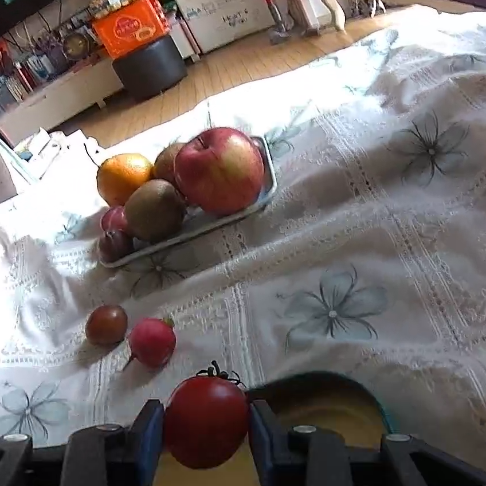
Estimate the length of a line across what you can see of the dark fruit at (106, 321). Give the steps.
Actual span ≈ 3.6 cm
Opposite edges: (106, 305), (106, 345)
Apparent span = 345 - 305 = 40 px
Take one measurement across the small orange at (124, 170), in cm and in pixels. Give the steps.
Actual span ≈ 6.4 cm
Opposite edges: (100, 195), (141, 155)
Apparent span = sqrt((141 - 100)^2 + (195 - 155)^2) = 57 px
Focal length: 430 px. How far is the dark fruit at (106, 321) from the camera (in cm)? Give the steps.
Distance = focal length * actual span / apparent span = 430 * 3.6 / 40 = 38.7 cm
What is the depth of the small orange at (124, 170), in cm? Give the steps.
Distance = focal length * actual span / apparent span = 430 * 6.4 / 57 = 48.3 cm
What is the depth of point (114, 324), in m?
0.368
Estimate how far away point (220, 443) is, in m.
0.123
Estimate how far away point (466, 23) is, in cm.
48.0
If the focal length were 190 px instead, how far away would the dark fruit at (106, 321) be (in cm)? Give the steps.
Distance = focal length * actual span / apparent span = 190 * 3.6 / 40 = 17.1 cm
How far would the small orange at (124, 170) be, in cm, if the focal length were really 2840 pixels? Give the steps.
Distance = focal length * actual span / apparent span = 2840 * 6.4 / 57 = 318.9 cm
